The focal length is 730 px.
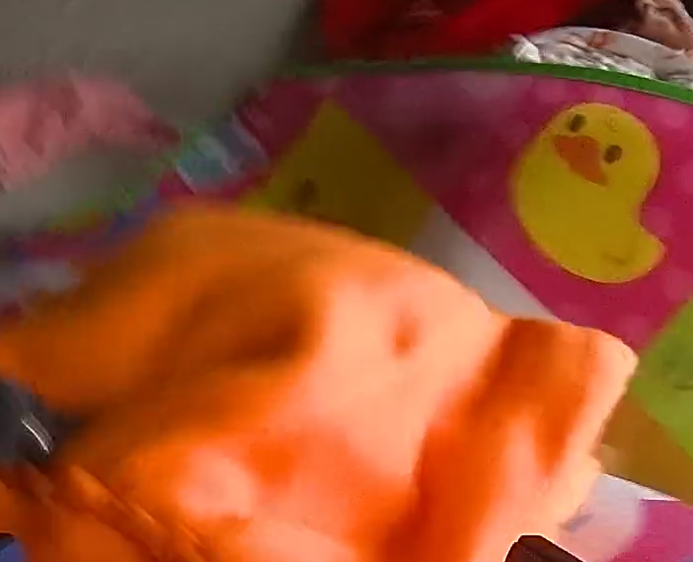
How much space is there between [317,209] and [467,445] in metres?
0.473

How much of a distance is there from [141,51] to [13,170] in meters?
0.462

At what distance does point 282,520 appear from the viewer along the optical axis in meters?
0.162

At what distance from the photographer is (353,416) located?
187mm

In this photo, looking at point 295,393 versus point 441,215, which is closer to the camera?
point 295,393

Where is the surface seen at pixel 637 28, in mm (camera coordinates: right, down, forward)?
(357, -314, 814)

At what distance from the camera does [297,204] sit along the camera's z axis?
2.211ft

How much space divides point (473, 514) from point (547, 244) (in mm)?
351

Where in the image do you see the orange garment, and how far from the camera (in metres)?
(273, 469), 0.168 metres

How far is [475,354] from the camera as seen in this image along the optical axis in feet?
0.757

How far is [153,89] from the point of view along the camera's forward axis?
1.205m

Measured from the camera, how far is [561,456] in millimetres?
209

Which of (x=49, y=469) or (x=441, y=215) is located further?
(x=441, y=215)

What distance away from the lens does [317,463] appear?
175 mm

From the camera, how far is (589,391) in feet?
0.739

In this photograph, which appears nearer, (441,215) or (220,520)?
(220,520)

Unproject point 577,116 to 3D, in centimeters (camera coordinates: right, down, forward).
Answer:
(16.6, -11.9, 50.0)

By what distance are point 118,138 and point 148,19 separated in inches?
13.34
